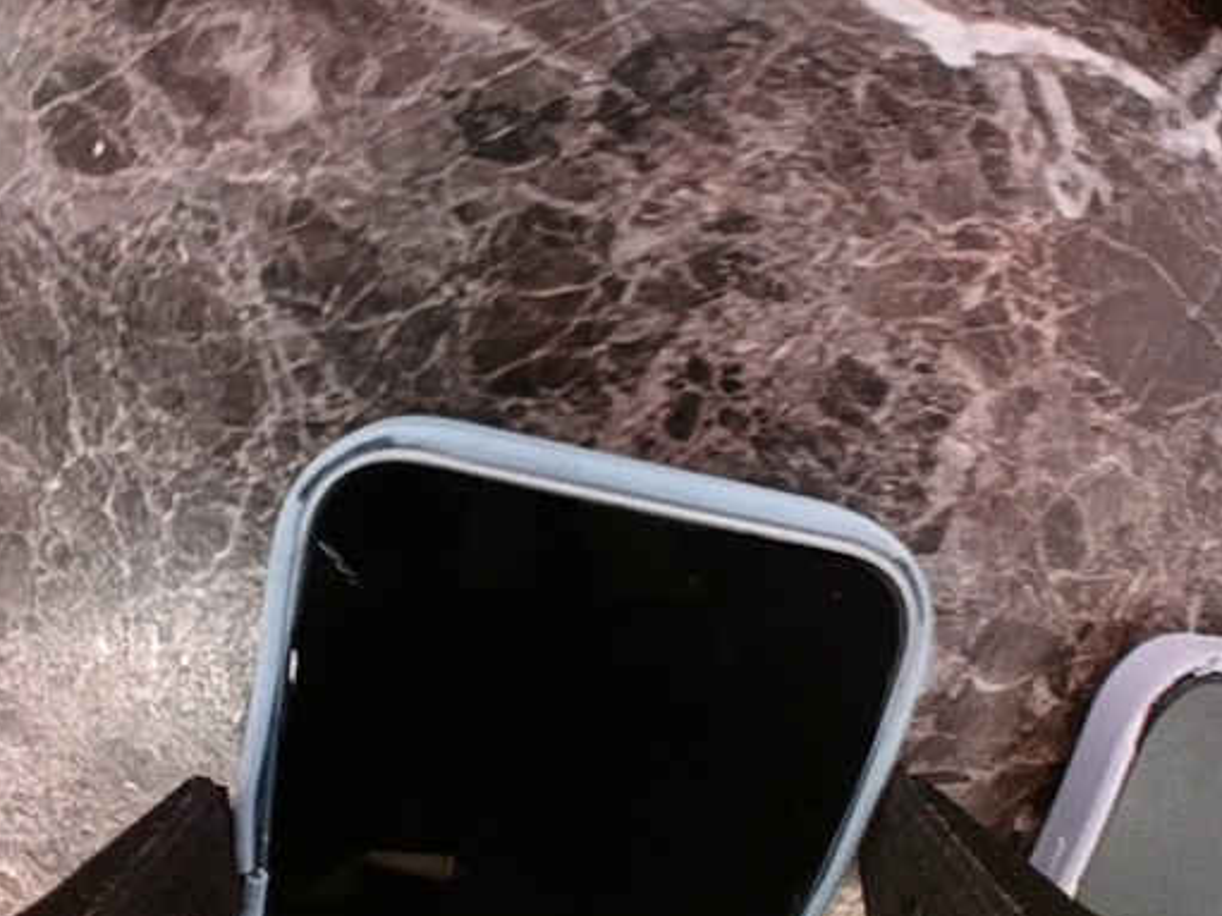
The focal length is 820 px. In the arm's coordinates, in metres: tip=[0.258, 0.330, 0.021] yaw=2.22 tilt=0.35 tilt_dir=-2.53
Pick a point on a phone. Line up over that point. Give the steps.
Phone: at (582, 709)
Going straight down, the gripper lands at: (554, 834)
Gap right in the image ≈ 0.004 m
Gap up in the image ≈ 0.018 m
Image right, in the arm's axes = (cos(yaw), sin(yaw)) = (cos(2.22), sin(2.22)) = (-0.605, 0.797)
Image up, in the arm's axes = (-sin(yaw), cos(yaw)) = (-0.797, -0.605)
Move = gap right × image right + gap up × image up = 0.004 × (-0.605, 0.797) + 0.018 × (-0.797, -0.605) = (-0.017, -0.008) m
Target = tip + move = (0.258, 0.330) + (-0.017, -0.008) = (0.241, 0.322) m
Length of the move = √((-0.017)² + (-0.008)²) = 0.019 m
Lined up before the move (within 0.02 m)? 0.019 < 0.02, so yes
